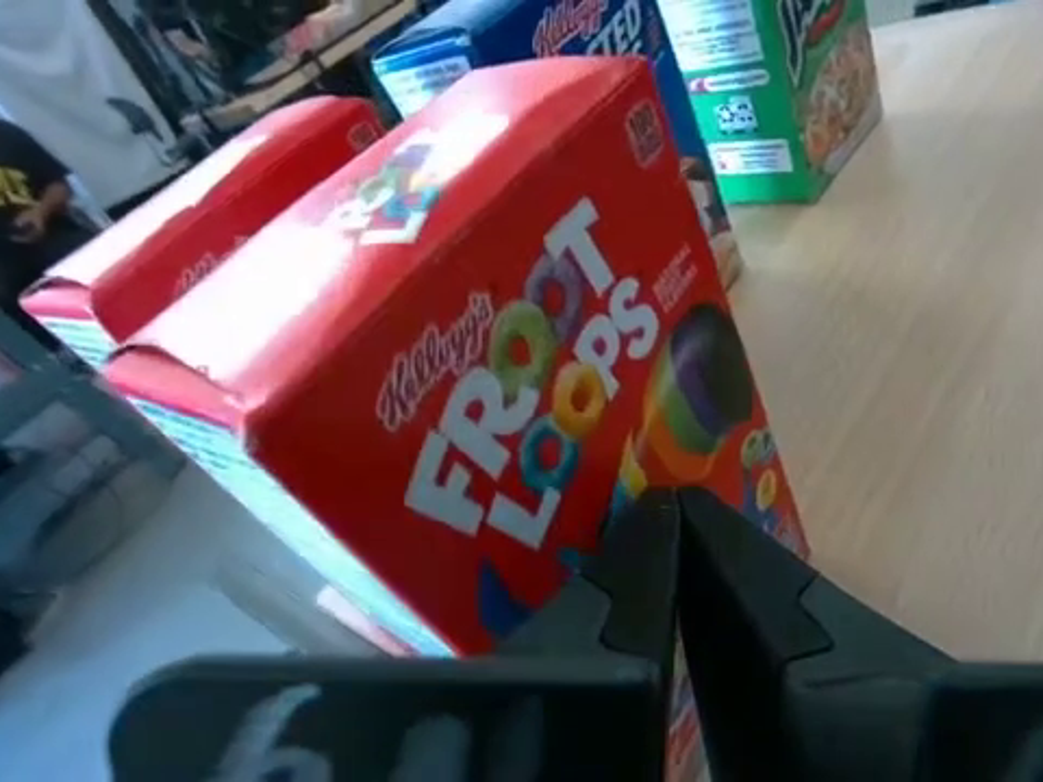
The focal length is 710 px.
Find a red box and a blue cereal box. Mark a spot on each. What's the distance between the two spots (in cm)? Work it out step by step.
Red box: pixel (114, 285), depth ≈ 12.2 cm
Blue cereal box: pixel (474, 33), depth ≈ 16.2 cm
Offset in the image plane ≈ 8.5 cm
Depth offset = 16.2 - 12.2 = 4.0 cm
Straight-line distance = sqrt(offset in the image plane^2 + depth offset^2) = sqrt(8.5^2 + 4.0^2) = 9.4 cm
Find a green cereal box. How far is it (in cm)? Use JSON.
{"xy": [774, 55], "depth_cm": 24.1}
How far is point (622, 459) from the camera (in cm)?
10.2
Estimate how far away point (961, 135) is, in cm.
27.0
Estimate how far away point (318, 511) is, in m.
0.072
